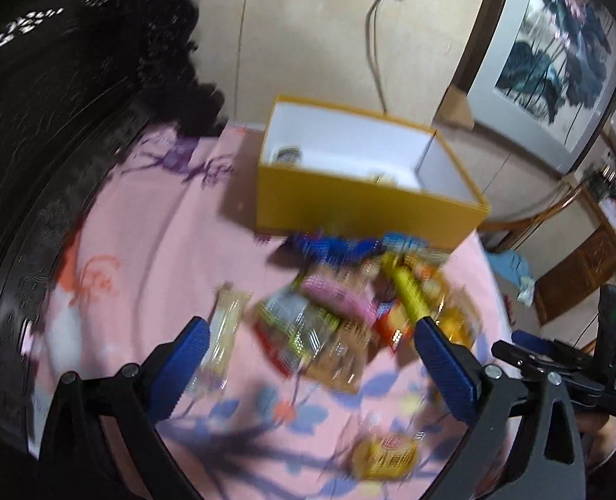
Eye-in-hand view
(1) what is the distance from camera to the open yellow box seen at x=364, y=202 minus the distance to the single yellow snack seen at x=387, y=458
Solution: Approx. 11.6 cm.
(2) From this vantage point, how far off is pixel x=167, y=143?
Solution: Approx. 43.4 cm.
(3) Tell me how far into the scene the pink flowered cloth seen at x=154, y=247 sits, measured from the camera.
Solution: Approx. 30.3 cm.
